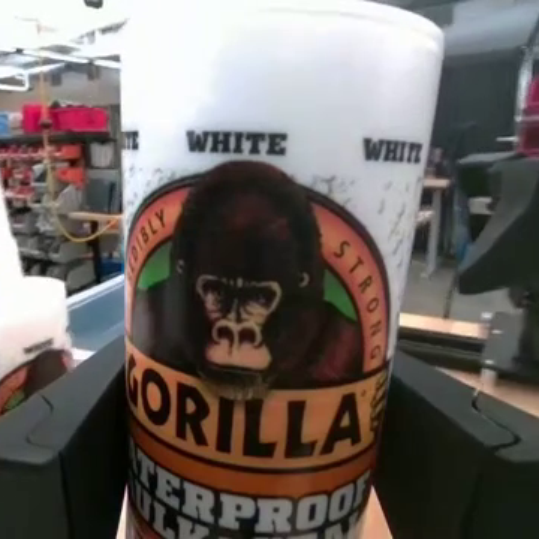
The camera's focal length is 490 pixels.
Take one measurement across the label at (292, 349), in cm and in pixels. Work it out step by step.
Actual span ≈ 3.9 cm
Edge pixels: (126, 349), (387, 349)
Span in pixels = 387 − 126 = 261 px
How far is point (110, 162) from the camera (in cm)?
295.6
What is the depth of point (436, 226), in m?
3.824
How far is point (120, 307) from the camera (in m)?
0.471
